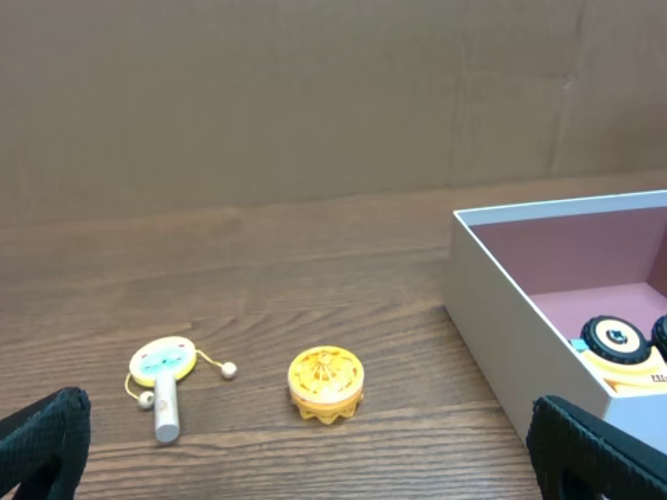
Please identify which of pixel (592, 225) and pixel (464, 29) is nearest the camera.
pixel (592, 225)

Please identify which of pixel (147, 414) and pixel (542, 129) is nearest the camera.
pixel (147, 414)

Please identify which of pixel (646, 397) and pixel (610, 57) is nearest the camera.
pixel (646, 397)

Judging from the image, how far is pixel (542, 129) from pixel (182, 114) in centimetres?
46.9

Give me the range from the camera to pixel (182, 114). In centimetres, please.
54.7

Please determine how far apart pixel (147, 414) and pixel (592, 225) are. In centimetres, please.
37.4

